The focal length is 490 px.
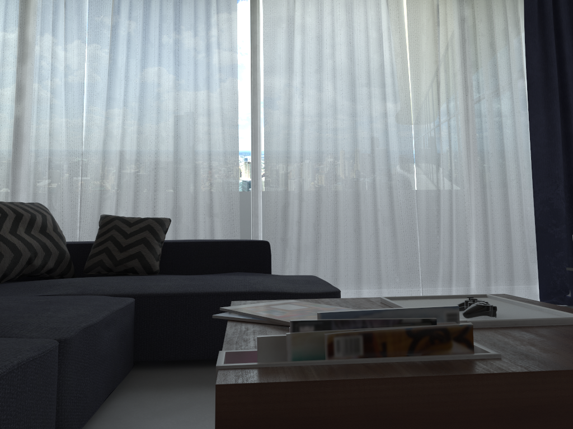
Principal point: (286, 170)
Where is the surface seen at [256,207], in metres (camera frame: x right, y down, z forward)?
(-0.22, 0.27, 3.64)

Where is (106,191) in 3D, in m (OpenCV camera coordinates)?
(-1.27, 0.15, 3.47)

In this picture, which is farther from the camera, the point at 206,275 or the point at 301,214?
the point at 301,214

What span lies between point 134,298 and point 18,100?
2.21 m

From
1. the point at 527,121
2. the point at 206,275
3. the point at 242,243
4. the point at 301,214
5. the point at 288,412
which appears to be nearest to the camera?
the point at 288,412

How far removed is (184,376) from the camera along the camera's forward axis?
1866 millimetres

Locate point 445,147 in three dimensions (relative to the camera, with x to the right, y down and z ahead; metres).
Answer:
(1.19, -0.18, 3.72)

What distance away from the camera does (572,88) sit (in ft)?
12.5

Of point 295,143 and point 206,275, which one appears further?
point 295,143

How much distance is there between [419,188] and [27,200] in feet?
9.20

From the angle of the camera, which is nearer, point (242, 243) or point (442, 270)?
point (242, 243)

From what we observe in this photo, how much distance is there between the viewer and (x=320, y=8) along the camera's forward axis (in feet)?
12.2

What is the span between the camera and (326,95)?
12.1ft

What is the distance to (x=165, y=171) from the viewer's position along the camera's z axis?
3.59m

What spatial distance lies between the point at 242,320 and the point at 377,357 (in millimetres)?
413

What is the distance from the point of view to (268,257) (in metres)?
2.89

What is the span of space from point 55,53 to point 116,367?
2.69 meters

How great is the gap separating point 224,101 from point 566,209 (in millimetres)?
2710

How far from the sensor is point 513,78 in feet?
12.7

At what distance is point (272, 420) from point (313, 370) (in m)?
0.08

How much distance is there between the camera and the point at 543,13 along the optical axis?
3.91 m

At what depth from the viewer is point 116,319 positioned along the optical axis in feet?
5.29

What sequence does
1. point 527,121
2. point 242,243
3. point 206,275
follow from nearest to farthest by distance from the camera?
point 206,275 < point 242,243 < point 527,121
